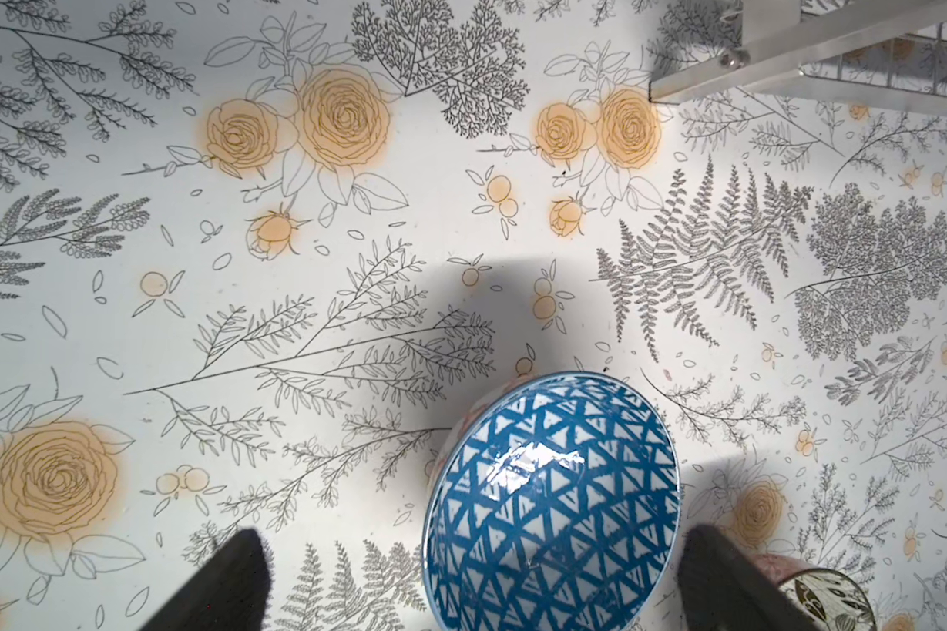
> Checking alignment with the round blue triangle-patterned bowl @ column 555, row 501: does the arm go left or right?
right
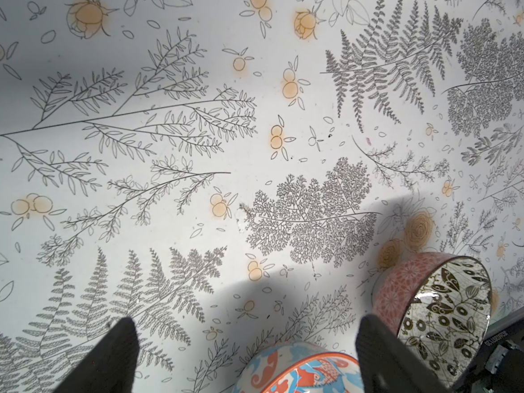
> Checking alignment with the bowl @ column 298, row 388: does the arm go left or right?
right
